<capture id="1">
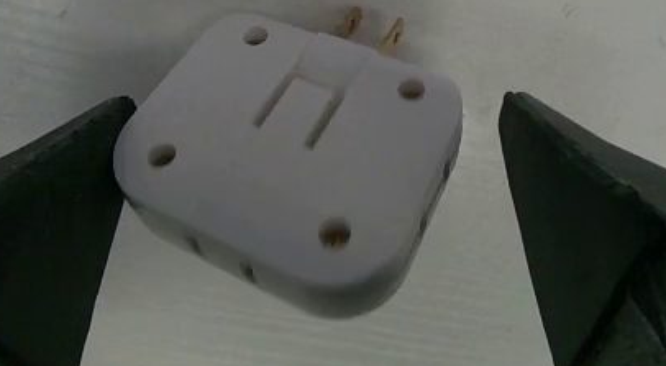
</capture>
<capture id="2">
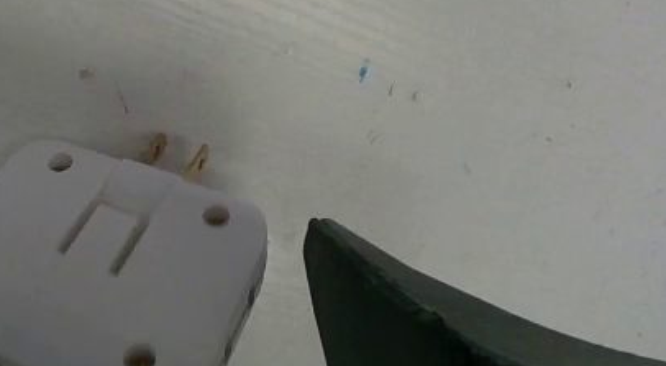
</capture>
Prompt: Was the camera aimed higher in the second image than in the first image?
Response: yes

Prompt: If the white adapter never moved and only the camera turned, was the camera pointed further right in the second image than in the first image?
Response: yes

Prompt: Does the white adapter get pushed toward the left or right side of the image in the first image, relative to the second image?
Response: right

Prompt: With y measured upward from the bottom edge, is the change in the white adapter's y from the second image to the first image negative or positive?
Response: positive

